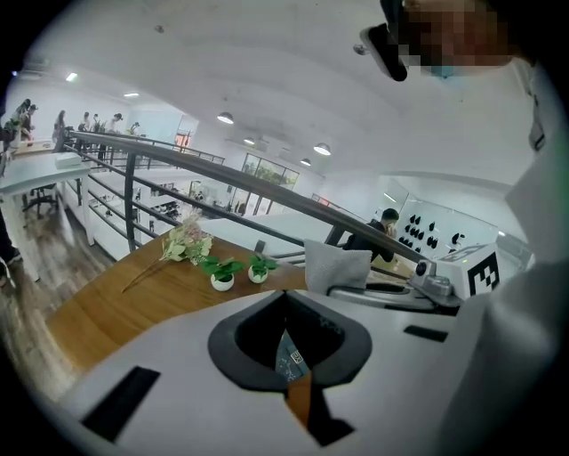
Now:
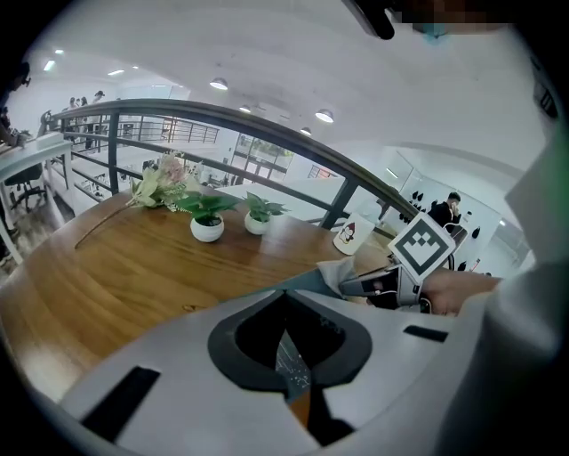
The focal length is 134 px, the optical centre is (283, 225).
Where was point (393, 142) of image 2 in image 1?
[387, 171]
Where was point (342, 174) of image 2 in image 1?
[330, 222]
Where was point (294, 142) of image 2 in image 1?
[289, 200]
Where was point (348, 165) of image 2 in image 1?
[335, 216]
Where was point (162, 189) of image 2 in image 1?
[186, 247]
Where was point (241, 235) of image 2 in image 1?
[246, 284]
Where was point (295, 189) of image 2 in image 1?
[291, 235]
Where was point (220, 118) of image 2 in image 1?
[227, 177]
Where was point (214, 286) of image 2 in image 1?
hidden
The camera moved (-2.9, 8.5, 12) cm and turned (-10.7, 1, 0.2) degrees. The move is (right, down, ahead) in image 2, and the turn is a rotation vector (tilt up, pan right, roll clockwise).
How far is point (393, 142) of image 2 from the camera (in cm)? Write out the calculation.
Match in image 1: (387, 171)
Lens distortion: too large to triangulate
Estimated depth ≈ 208.8 cm
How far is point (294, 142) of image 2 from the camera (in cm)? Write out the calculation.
Match in image 1: (289, 200)
Lens distortion: too large to triangulate
Estimated depth ≈ 46.8 cm
